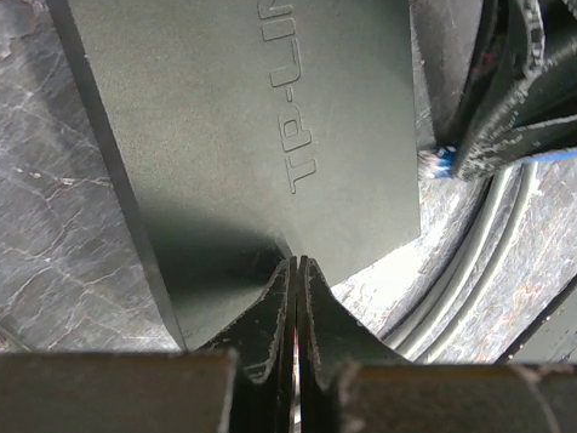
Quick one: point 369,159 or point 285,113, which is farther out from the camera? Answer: point 369,159
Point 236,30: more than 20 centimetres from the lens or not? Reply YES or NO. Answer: NO
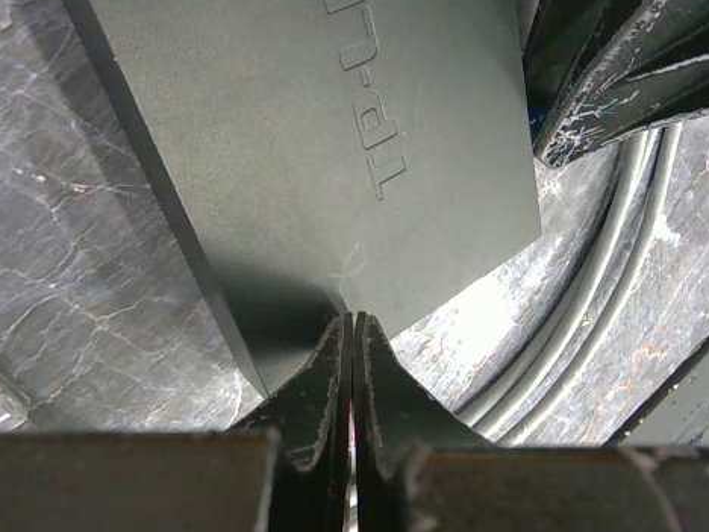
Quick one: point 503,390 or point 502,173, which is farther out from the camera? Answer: point 503,390
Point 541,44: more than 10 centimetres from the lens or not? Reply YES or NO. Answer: YES
